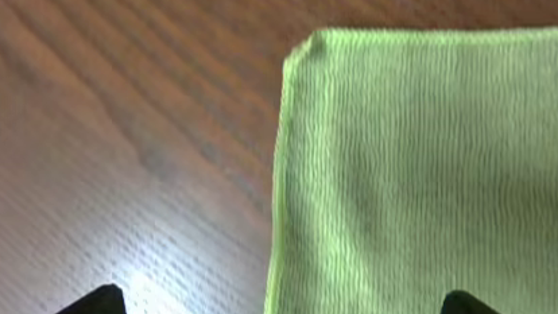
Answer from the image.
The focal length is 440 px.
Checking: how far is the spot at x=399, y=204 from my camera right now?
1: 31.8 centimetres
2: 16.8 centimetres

2

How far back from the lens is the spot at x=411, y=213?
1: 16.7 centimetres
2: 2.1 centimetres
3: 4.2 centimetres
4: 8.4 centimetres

1

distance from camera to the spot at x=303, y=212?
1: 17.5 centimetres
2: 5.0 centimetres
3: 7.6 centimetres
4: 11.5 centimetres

1

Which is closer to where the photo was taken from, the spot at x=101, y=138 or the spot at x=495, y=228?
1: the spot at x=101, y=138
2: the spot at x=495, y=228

2

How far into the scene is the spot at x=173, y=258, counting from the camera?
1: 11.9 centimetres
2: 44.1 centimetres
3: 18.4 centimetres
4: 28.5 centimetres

3

